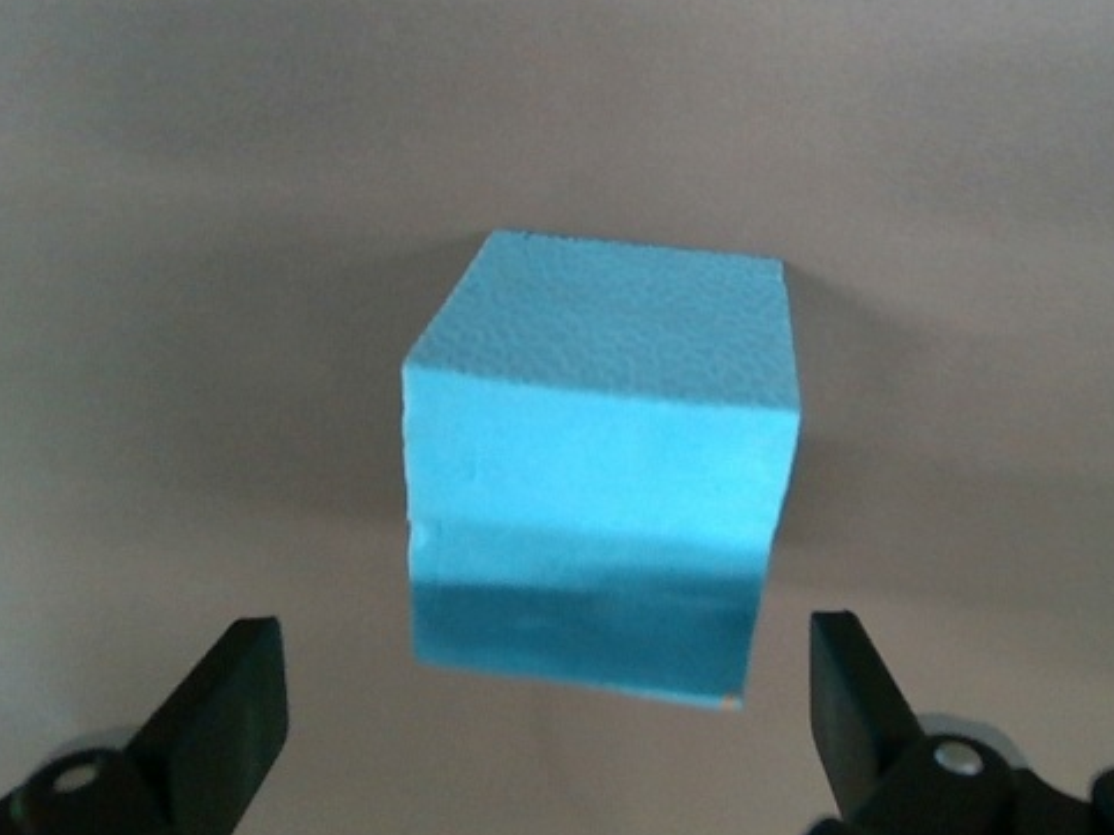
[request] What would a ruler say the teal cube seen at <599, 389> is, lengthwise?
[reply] 7.9 cm
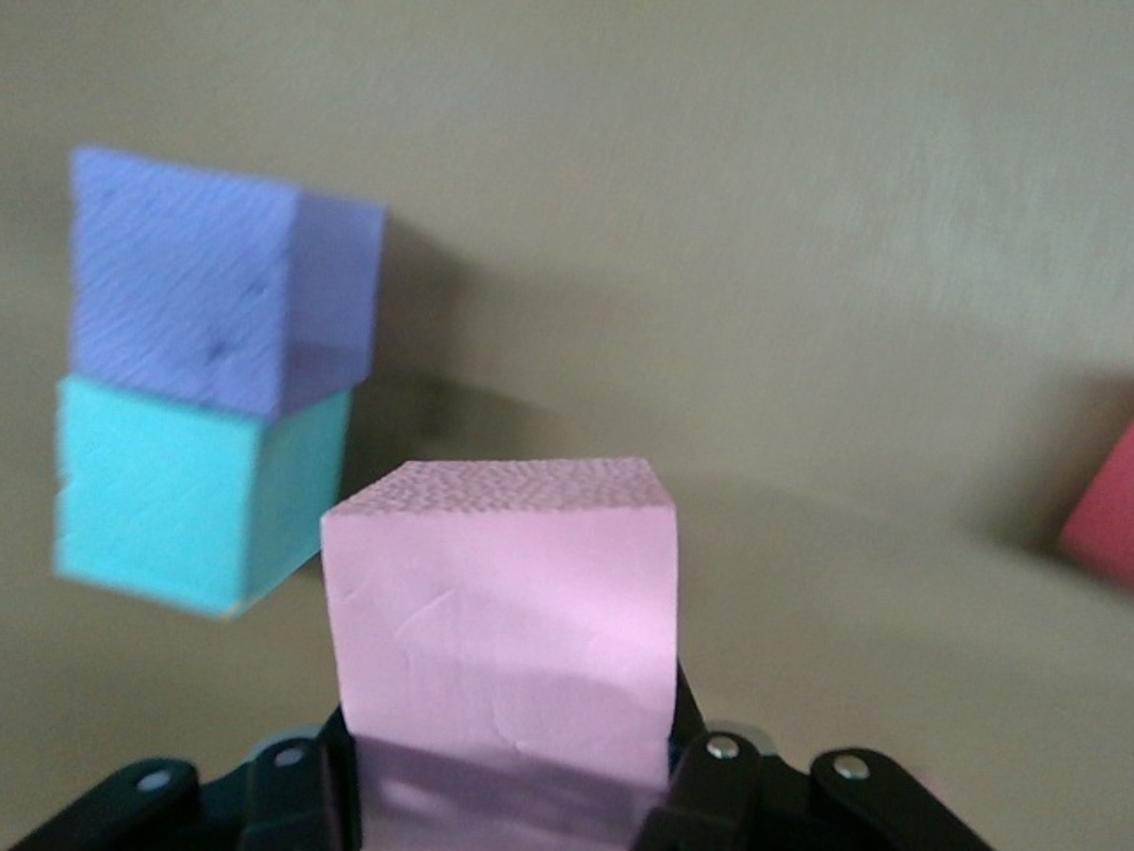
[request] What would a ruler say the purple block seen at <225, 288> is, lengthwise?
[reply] 8.2 cm
